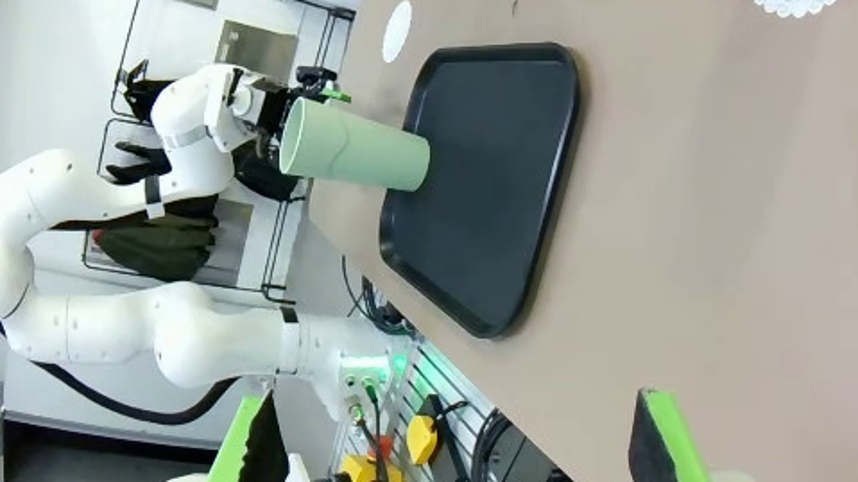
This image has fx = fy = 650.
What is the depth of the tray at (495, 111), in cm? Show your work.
Actual size ~ 26.6 cm
Opposite edges: (443, 311), (509, 45)
Size in the image = sqrt((509 - 443)**2 + (311 - 45)**2) = 274 px
Distance = focal length * actual size / size in the image = 650 * 26.6 / 274 = 63.1 cm
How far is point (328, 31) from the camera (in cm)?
434.7
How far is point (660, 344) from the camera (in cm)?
39.5
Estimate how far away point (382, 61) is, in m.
0.964
